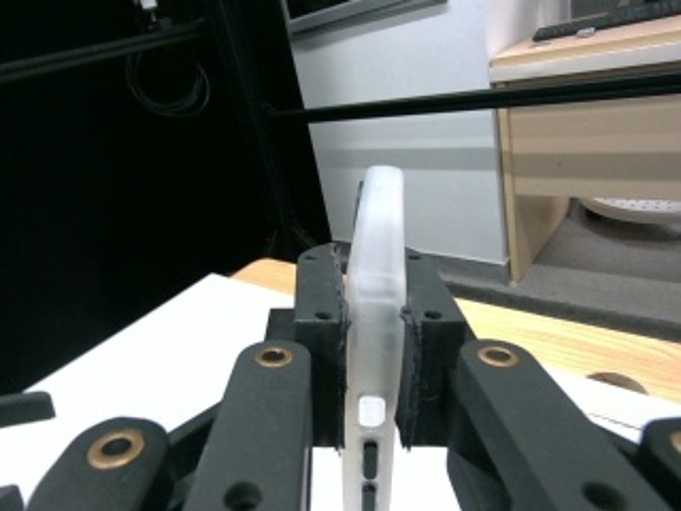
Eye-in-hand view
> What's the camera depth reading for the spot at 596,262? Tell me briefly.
Relative to the camera, the spot at 596,262 sits at a depth of 63.0 in.
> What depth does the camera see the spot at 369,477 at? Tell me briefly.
Measured from the camera, the spot at 369,477 is 3.5 in away.
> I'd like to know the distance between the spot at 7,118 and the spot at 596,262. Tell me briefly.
Measured in 3D, the distance from the spot at 7,118 to the spot at 596,262 is 71.1 in.
